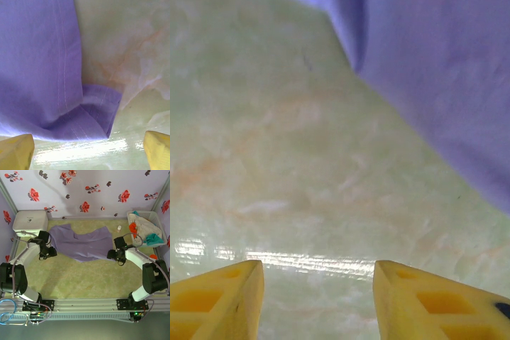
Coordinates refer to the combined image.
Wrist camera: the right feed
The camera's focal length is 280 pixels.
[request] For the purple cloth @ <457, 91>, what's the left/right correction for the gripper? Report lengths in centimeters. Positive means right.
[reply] +8.7
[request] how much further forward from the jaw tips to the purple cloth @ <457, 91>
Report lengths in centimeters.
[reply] 11.0
